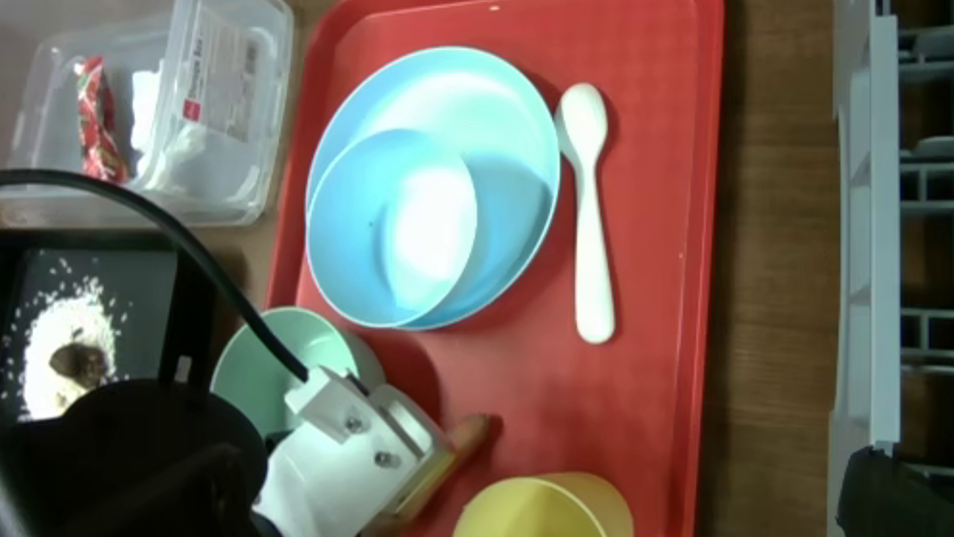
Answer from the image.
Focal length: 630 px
If the gripper's fingertips can go 69 cm, is the blue plate at (454, 95) too far away to reach in a straight line? Answer: no
camera frame: the location of the yellow cup at (543, 536) relative to the blue plate at (454, 95), as left/right, up/down, forward/back distances? Answer: right: 5.8 cm; down: 25.4 cm; back: 7.9 cm
